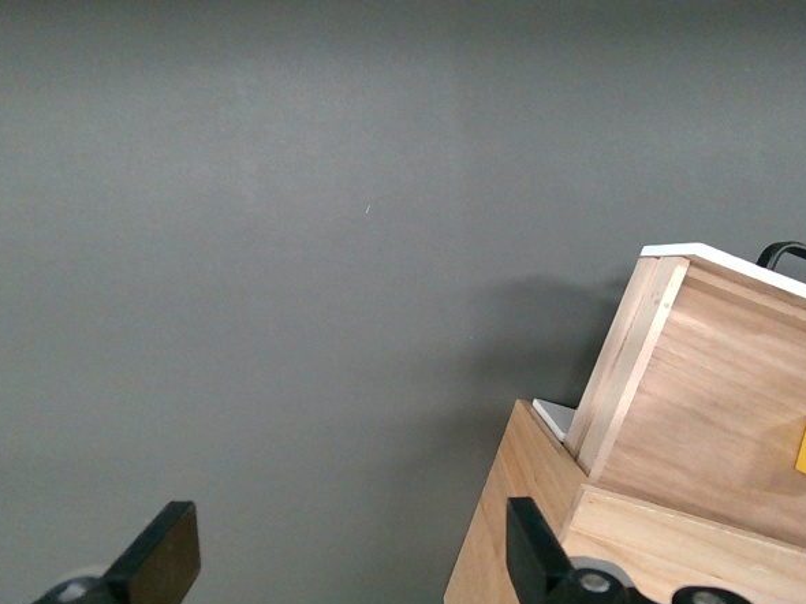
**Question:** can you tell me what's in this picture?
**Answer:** a light wooden box-like thing with white edging and a black handle sits on the right against a plain grey surface, with black gripper parts along the bottom.

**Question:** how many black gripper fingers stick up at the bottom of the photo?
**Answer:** two

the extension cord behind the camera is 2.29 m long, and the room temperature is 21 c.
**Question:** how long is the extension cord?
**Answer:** the extension cord is 2.29 m long.

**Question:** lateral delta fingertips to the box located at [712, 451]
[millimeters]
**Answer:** Right: 292 mm

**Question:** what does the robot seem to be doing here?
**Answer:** unclear, maybe handling the wooden box

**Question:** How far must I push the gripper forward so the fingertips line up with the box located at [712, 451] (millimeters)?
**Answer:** 289 mm

